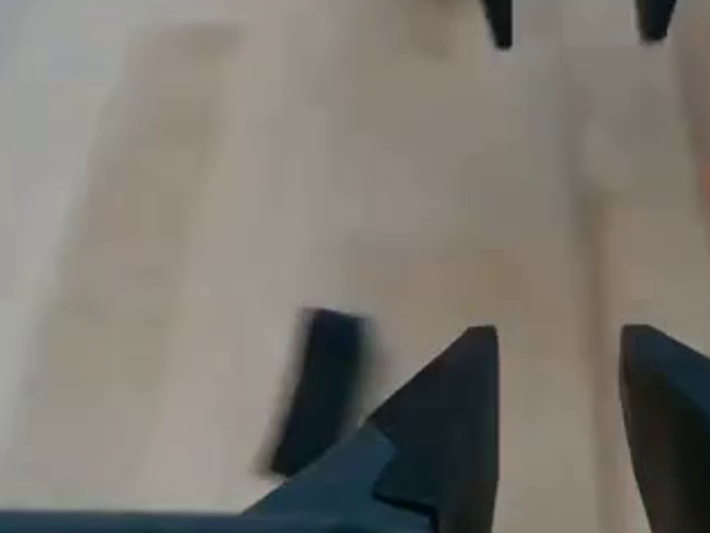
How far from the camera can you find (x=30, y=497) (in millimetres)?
245

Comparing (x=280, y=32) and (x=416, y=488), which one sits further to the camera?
(x=280, y=32)

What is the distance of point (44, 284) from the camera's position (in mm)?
282

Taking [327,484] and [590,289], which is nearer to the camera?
[327,484]

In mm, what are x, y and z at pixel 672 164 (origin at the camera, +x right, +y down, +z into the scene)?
(121, -39, 265)

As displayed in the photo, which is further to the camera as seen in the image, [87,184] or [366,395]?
[87,184]

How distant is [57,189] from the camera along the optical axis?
0.303m

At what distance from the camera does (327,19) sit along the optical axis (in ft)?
1.076

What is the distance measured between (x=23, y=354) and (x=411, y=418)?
0.741ft

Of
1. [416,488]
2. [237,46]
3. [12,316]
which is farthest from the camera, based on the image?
[237,46]

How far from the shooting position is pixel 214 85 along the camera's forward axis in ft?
1.045

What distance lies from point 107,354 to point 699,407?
0.225 m

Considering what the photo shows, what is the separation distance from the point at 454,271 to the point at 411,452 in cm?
19.4

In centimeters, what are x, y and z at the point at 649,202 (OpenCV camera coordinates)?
(10.9, -2.4, 25.9)

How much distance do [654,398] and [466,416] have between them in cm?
2.6

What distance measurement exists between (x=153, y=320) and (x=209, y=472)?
5.9 centimetres

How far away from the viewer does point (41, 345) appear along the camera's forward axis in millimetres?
270

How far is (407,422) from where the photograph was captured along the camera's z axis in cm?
7.4

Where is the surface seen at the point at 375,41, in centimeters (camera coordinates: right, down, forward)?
(0.9, -9.7, 31.8)

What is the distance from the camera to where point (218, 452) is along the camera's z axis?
242 mm

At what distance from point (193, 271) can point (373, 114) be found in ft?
0.302

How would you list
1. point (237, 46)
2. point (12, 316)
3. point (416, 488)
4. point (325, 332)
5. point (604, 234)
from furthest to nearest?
1. point (237, 46)
2. point (12, 316)
3. point (604, 234)
4. point (325, 332)
5. point (416, 488)

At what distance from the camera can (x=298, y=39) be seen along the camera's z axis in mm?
325
